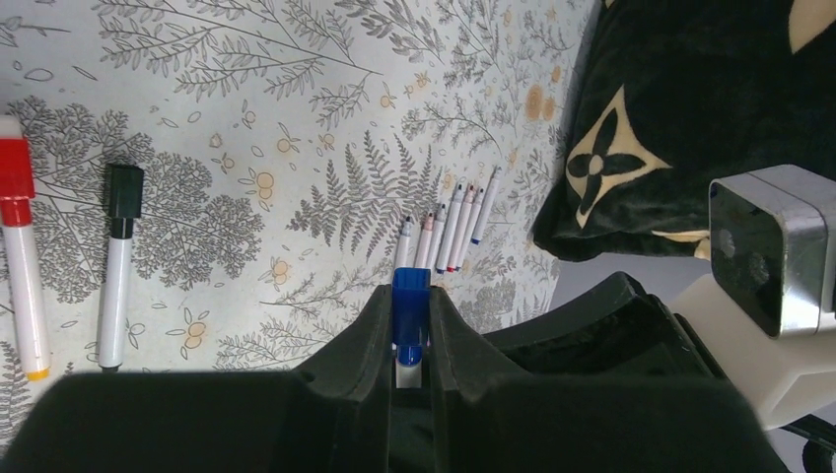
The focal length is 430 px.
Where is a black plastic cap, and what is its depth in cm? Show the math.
Location: (126, 174)
Edges: (126, 166), (126, 218)
Span in pixels = 218 - 166 = 52 px
Real span ~ 2.4 cm
Distance from the camera = focal length * real span / span in pixels = 430 * 2.4 / 52 = 19.8 cm
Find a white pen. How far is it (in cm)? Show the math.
Location: (459, 189)
Edges: (439, 273), (461, 184)
Span in pixels = sqrt((461 - 439)**2 + (273 - 184)**2) = 92 px
Real span ~ 8.8 cm
Distance from the camera = focal length * real span / span in pixels = 430 * 8.8 / 92 = 41.1 cm
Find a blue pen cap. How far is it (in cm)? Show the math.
Location: (410, 281)
Edges: (408, 345), (412, 268)
Span in pixels = sqrt((412 - 408)**2 + (345 - 268)**2) = 77 px
Real span ~ 2.5 cm
Distance from the camera = focal length * real span / span in pixels = 430 * 2.5 / 77 = 14.0 cm
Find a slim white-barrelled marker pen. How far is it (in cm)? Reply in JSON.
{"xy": [27, 303], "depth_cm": 17.8}
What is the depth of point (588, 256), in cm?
59.8
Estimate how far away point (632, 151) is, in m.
0.49
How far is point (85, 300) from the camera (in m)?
0.20
